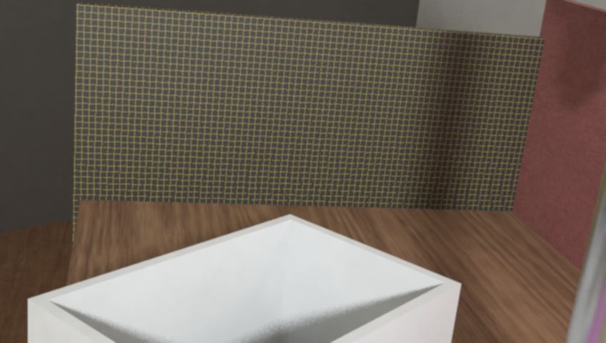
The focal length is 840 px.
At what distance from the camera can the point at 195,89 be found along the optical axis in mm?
1283

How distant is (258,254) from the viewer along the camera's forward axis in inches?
32.22

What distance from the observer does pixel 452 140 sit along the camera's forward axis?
139.2 cm

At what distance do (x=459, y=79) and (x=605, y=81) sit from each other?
24.5cm

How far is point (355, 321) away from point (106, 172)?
0.617 meters

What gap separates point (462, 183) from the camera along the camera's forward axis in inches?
55.94

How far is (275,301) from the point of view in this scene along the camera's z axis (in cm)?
86.2

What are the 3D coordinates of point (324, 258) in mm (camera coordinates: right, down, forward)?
(21, 85, 824)

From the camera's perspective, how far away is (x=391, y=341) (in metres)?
0.668

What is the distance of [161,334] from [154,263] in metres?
0.072

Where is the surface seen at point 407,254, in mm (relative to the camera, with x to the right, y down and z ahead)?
(152, 121, 1228)

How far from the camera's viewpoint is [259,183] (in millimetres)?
1352

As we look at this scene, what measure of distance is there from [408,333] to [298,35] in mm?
694

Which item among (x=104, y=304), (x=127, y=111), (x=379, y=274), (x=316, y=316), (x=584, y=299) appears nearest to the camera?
(x=584, y=299)

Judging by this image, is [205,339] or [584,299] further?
[205,339]

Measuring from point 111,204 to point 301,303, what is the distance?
538 mm

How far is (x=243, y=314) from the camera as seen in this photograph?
2.712 feet

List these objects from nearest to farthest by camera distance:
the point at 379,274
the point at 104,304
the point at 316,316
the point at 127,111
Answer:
the point at 104,304, the point at 379,274, the point at 316,316, the point at 127,111

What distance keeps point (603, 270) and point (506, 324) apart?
0.549 meters

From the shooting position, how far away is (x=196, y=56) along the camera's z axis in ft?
4.157

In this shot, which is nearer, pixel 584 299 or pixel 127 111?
pixel 584 299

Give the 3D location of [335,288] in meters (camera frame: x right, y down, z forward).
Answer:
(0.032, 0.114, 0.821)

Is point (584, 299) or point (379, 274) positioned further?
point (379, 274)
